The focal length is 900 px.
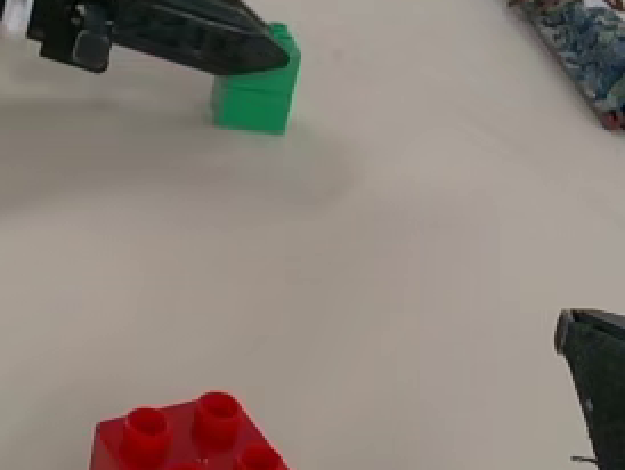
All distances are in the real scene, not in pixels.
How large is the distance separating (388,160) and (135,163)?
0.12 m

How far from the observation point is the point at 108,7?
0.35 m

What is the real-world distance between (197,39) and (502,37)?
324 millimetres

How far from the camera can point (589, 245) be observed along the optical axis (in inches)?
15.14

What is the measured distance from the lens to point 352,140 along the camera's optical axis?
425 millimetres

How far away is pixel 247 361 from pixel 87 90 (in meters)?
0.20

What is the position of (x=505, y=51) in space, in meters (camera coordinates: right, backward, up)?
(0.123, -0.605, 0.119)

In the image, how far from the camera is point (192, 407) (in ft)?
0.62

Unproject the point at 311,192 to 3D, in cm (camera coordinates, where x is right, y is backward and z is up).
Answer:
(-0.2, -37.1, 1.7)

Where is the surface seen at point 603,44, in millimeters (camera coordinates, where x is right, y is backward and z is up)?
(174, -568, 115)

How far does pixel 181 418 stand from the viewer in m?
0.18

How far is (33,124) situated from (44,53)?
0.097 feet

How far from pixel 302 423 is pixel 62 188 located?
14.1 cm

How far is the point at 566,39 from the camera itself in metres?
0.60

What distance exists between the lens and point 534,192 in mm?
420

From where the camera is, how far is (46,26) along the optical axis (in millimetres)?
353

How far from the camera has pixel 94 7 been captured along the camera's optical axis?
34.9 cm
